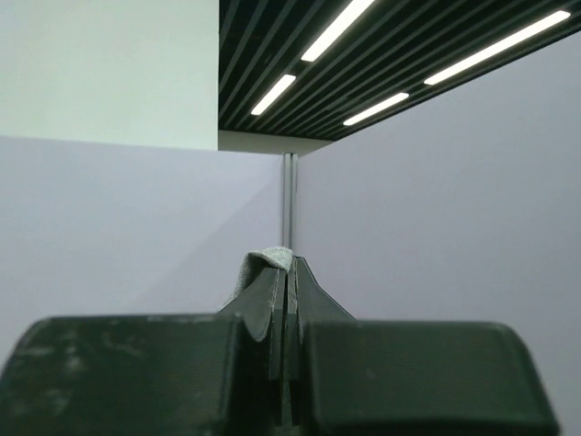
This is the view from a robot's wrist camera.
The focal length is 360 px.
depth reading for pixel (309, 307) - 8.7 cm
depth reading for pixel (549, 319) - 36.0 cm
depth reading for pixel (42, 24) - 87.1 cm
